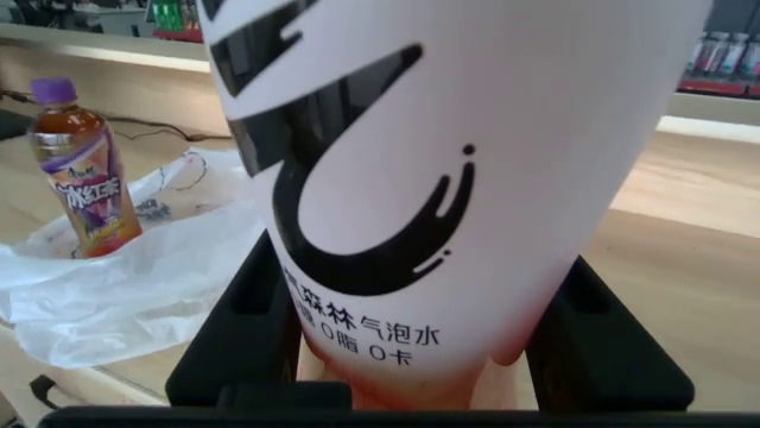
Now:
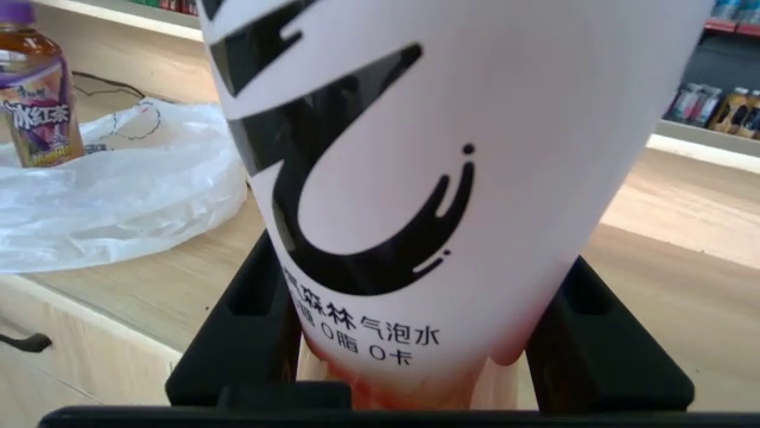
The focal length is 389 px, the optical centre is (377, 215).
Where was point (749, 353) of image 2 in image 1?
out of view
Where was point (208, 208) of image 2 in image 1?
hidden
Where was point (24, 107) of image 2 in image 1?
[75, 188]
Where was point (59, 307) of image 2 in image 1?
[135, 397]
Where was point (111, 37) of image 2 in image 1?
[145, 78]
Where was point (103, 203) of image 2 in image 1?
[165, 284]
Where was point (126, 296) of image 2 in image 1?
hidden
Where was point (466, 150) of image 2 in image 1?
on the gripper
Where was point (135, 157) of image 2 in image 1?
[191, 227]
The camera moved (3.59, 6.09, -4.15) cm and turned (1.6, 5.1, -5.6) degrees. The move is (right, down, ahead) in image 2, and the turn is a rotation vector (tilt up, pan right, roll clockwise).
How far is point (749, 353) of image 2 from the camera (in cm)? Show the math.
In image 1: out of view, so can't triangulate
Estimated depth ≈ 44.1 cm
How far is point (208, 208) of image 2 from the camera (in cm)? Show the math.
In image 1: hidden, so can't triangulate
Estimated depth ≈ 42.5 cm
